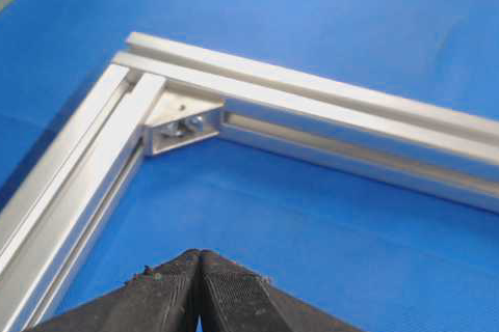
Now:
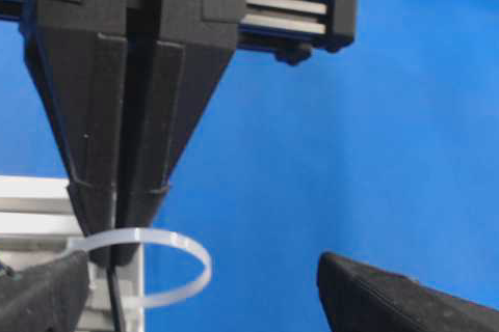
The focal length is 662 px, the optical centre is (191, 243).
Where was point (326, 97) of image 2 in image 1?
out of view
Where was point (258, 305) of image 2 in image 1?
out of view
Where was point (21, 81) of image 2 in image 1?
out of view
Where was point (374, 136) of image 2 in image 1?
out of view
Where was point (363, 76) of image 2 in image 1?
out of view
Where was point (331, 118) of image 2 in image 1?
out of view
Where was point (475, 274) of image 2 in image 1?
out of view
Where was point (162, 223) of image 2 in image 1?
out of view
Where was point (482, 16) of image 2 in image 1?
out of view
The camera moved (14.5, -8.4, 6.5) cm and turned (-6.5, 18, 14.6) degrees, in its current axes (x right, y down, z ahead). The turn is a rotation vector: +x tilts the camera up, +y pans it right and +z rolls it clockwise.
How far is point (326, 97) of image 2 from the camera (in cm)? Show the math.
Match in image 1: out of view, so can't triangulate
Depth by eye ≈ 35.7 cm
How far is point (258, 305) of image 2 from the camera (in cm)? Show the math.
Match in image 1: out of view, so can't triangulate
Depth by eye ≈ 27.7 cm
